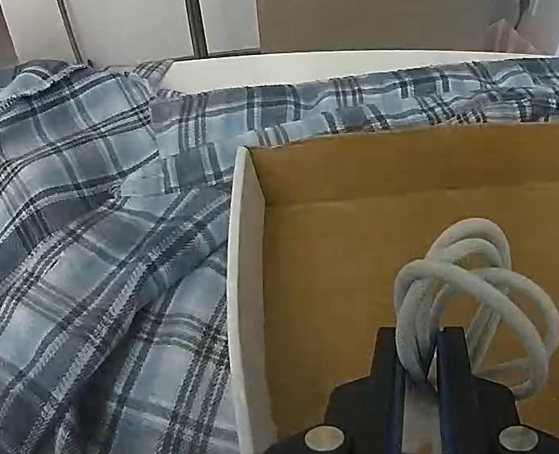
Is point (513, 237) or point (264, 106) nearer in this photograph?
point (513, 237)

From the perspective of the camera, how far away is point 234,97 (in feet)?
0.996

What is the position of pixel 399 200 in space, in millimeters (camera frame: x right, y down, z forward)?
(61, -13, 245)

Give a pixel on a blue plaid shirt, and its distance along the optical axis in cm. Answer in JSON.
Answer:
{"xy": [17, 283], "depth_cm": 21.6}

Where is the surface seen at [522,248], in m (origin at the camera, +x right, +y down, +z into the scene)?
(0.117, 0.011, 0.219)

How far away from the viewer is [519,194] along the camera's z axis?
240 millimetres

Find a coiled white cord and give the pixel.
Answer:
(477, 291)

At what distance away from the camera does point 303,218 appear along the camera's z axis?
0.797ft

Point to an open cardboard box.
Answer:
[251, 283]

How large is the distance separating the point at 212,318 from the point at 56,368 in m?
0.073

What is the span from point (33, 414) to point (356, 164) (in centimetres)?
18.3

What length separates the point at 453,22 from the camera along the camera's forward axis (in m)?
0.976

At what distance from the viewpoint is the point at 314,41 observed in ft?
3.389

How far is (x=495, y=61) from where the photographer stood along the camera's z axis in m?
0.326

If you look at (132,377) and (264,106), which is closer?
(132,377)

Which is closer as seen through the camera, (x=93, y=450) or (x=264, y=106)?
(x=93, y=450)

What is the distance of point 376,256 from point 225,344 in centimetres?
7.9

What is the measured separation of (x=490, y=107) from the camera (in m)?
0.269

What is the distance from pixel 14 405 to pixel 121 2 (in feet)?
5.036

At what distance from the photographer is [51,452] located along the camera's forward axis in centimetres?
16.8
